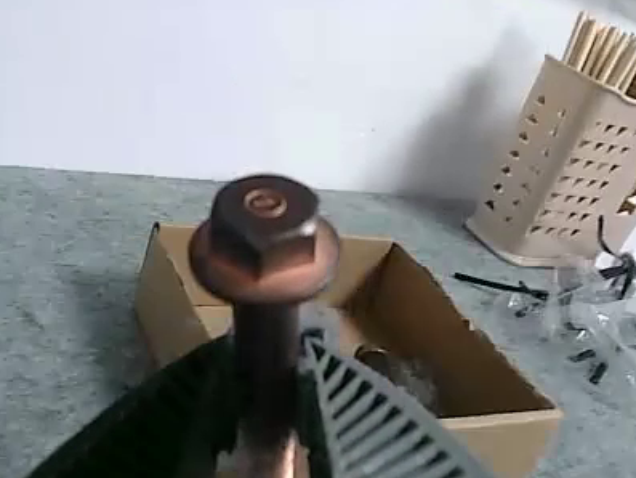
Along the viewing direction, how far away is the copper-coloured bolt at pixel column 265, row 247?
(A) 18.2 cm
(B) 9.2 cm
B
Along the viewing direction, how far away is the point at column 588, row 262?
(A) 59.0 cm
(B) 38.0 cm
A
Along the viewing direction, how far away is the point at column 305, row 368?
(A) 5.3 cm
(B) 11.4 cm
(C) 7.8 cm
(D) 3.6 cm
B
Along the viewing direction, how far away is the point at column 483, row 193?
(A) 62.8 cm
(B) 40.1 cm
A
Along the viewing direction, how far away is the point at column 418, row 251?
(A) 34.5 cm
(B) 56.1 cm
B
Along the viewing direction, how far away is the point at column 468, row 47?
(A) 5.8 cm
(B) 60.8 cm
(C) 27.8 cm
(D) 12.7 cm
B
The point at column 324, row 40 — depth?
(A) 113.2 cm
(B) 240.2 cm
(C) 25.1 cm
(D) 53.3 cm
D
